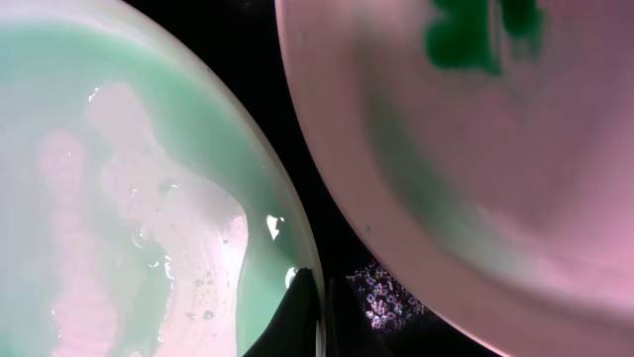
> Depth reading at the point at (421, 312)?
~10.5 cm
> Depth reading at the point at (617, 32)?
~7.4 cm
> Depth reading at the point at (71, 144)?
~10.5 cm
> Depth reading at the point at (573, 150)?
~8.3 cm
> Depth reading at the point at (177, 102)?
~9.6 cm
> Depth reading at the point at (408, 89)?
~8.5 cm
> Depth of the point at (288, 91) from the viewer?
~9.1 cm
> In the actual world, the point at (421, 312) is how far from the point at (288, 91)?
~8.2 cm
